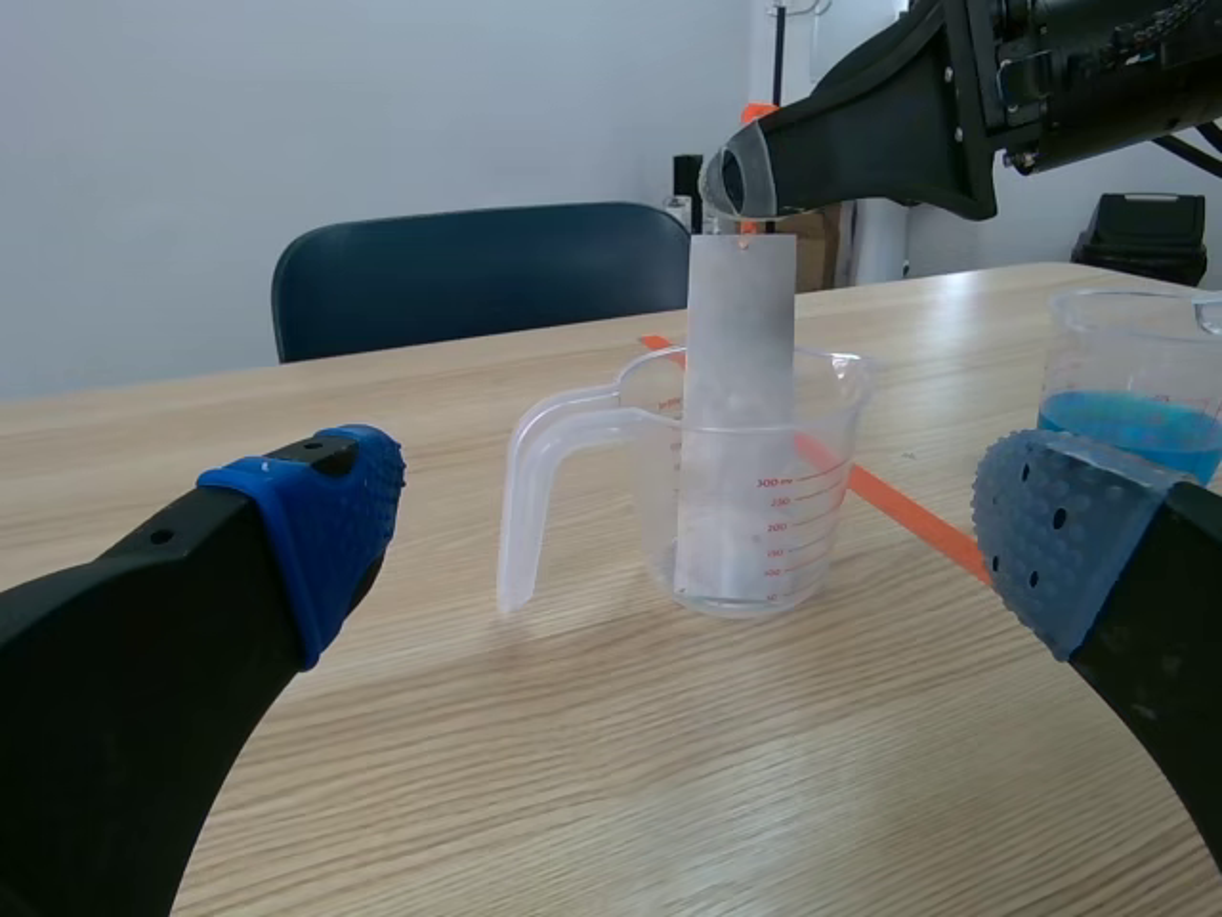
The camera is 183 millimeters above the work surface.
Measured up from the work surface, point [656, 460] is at 70 millimeters.
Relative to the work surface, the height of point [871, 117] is 174 millimeters.
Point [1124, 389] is 61 millimeters above the work surface.
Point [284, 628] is 123 millimeters above the work surface.
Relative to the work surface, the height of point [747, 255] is 120 millimeters.
